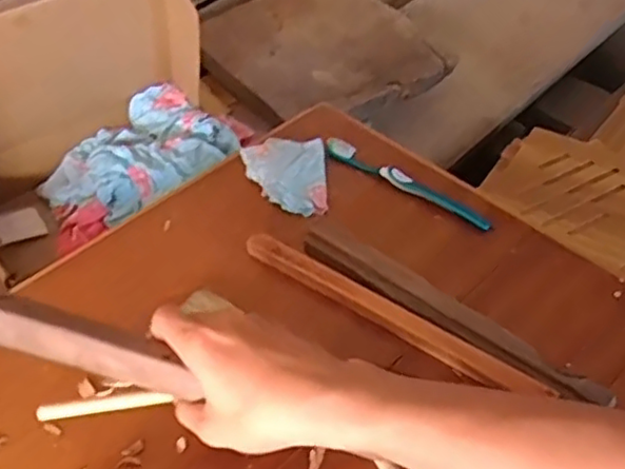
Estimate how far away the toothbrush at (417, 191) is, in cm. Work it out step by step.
Edges: (324, 144), (491, 226)
True size across the line of sight ≈ 18.0 cm
Size in pixels = √((491 − 324)² + (226 − 144)²) = 186 px
Focal length ≈ 670 px
Distance = focal length × true size ÷ size in pixels = 670 × 18.0 ÷ 186 = 64.8 cm
